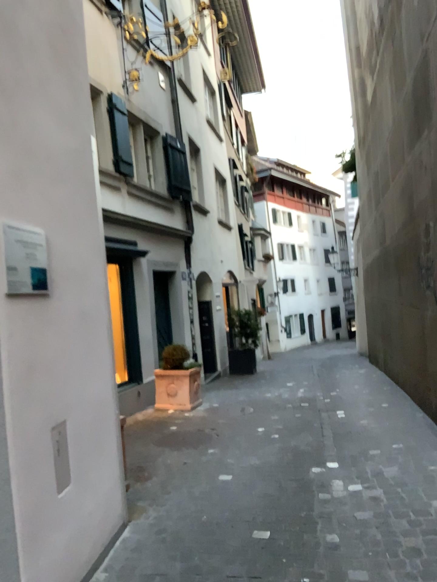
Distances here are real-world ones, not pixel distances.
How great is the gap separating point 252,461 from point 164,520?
123 centimetres

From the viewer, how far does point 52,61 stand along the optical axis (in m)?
2.60

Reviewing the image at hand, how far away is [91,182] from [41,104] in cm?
69

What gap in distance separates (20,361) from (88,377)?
729 mm

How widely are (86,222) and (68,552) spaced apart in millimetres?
1747

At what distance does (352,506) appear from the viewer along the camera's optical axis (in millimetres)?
3141

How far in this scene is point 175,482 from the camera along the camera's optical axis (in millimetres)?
3738

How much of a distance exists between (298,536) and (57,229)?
2156 millimetres

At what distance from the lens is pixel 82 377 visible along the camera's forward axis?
8.58 feet

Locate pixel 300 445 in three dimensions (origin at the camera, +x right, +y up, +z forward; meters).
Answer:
(0.77, -1.50, 4.55)

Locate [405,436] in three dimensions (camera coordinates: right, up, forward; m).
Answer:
(1.80, -1.46, 4.67)

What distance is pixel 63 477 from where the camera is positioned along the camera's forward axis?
2291 mm

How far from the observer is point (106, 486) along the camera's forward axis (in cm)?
284

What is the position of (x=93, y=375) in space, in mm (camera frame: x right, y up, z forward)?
(-705, -514, 2770)

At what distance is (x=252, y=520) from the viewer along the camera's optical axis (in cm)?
301

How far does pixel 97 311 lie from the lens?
2838mm

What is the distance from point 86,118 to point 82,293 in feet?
3.63

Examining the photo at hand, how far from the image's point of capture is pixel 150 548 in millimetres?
2744
